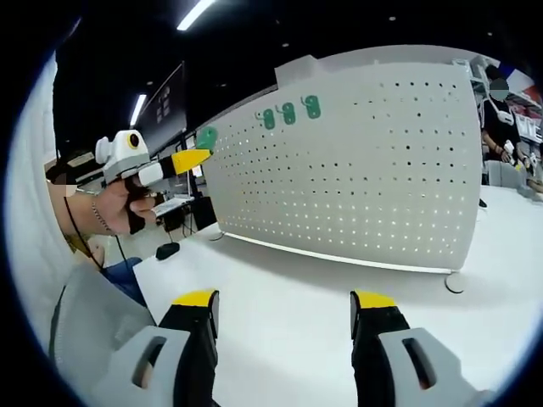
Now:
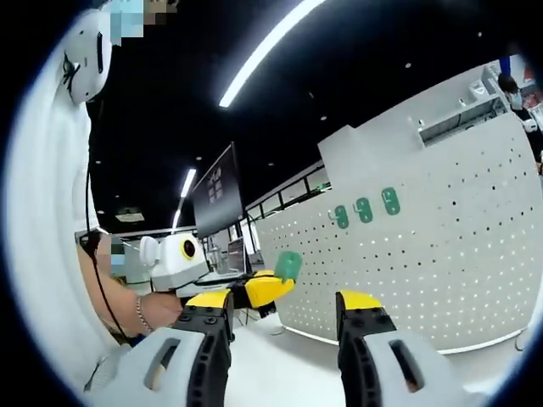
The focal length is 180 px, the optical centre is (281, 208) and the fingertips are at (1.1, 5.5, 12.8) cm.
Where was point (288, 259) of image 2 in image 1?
[207, 133]
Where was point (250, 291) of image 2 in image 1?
[175, 163]
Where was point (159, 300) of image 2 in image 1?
[109, 190]
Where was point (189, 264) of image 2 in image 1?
[134, 152]
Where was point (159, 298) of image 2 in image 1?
[110, 188]
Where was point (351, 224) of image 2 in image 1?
[277, 125]
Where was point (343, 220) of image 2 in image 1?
[269, 122]
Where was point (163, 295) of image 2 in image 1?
[112, 184]
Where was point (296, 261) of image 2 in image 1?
[212, 134]
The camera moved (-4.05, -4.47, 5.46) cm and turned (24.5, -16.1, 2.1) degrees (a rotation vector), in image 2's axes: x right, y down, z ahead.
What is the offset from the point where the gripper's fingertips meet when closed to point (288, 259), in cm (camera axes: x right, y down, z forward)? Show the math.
In image 1: (207, 133)
Lens distortion: too large to triangulate
Depth ≈ 17.9 cm
Right of the camera ≈ 0.8 cm
Down from the camera ≈ 5.2 cm
From the fingertips = (right, down, depth) − fingertips = (0.8, 5.2, 17.9) − (1.1, 5.5, 12.8) = (-0.3, -0.3, 5.1) cm
Would closing now pinch that exact spot? no
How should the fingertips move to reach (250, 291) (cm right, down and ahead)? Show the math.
In image 1: (175, 163)
Lens distortion: too large to triangulate
Depth ≈ 16.0 cm
Right of the camera ≈ -2.9 cm
Down from the camera ≈ 8.0 cm
From the fingertips = (right, down, depth) − fingertips = (-2.9, 8.0, 16.0) − (1.1, 5.5, 12.8) = (-4.0, 2.5, 3.2) cm
Would closing now pinch that exact spot? no
